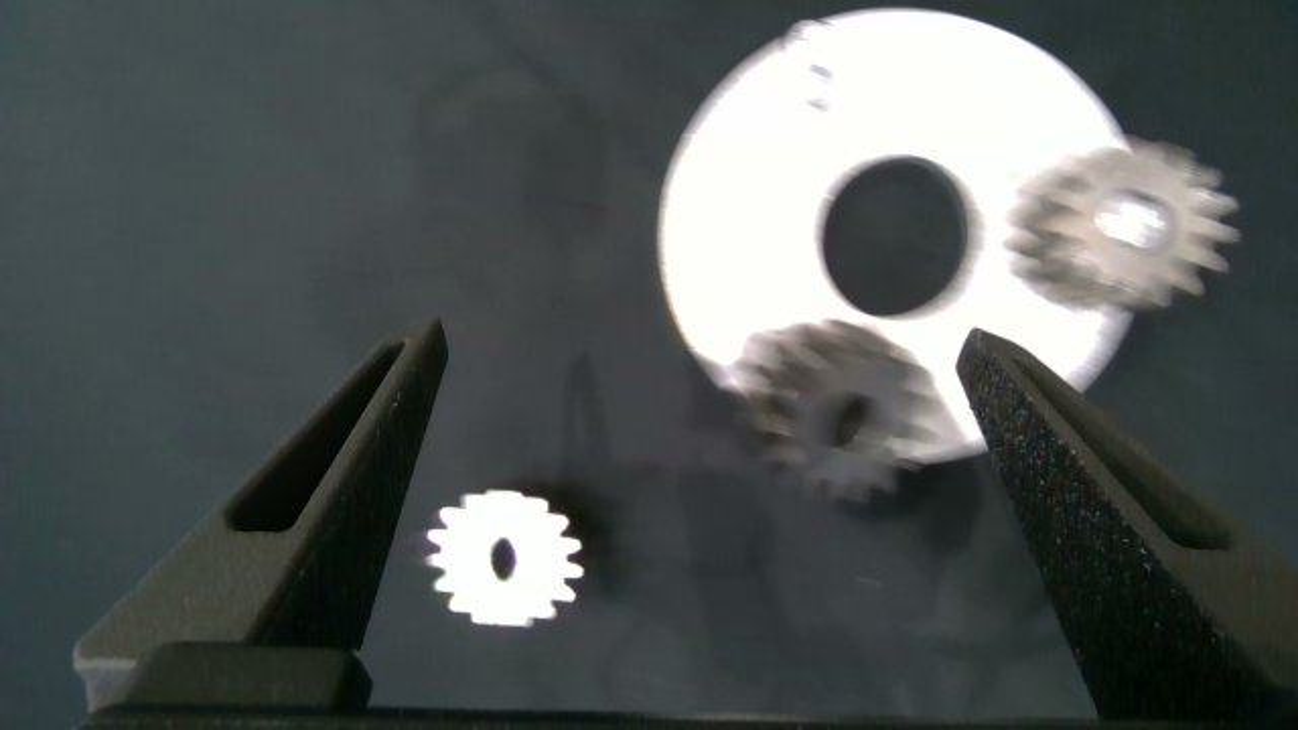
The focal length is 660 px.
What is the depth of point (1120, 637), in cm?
8.1
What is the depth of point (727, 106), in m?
0.208
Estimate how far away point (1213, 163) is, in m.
0.199
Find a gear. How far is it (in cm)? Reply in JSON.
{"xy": [497, 518], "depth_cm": 20.1}
